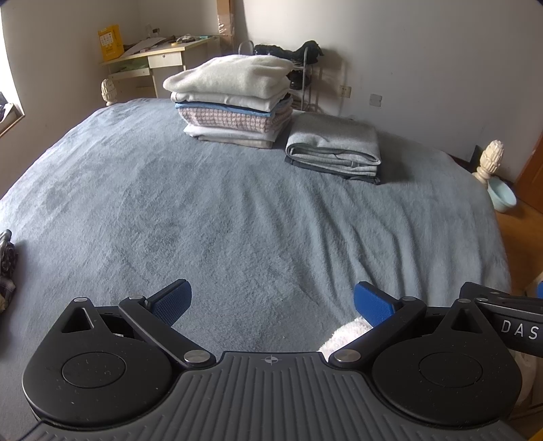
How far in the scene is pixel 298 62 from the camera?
1327mm

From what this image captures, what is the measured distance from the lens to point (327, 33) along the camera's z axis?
1266 mm

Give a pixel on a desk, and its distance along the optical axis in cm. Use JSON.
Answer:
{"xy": [160, 58], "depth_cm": 119.8}

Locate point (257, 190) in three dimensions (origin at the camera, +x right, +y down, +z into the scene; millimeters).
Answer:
(-34, -78, 570)

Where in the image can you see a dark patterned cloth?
(7, 268)

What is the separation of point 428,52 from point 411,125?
0.573m

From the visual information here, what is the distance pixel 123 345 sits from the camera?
0.198 ft

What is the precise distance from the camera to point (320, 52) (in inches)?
50.08

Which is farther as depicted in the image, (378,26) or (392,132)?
(392,132)

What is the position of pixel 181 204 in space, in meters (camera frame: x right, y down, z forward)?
(-0.201, -0.045, 0.539)

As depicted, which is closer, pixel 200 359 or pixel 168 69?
pixel 200 359

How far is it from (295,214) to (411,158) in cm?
44.5

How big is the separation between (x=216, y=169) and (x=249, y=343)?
41.6 cm

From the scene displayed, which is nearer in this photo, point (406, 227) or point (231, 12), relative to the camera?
point (406, 227)

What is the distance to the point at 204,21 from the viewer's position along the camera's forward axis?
1.307 meters

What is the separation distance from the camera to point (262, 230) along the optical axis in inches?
19.73

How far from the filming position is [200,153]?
65.1cm

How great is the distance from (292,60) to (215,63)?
1.030 meters

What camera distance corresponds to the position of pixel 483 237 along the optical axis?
48.2cm
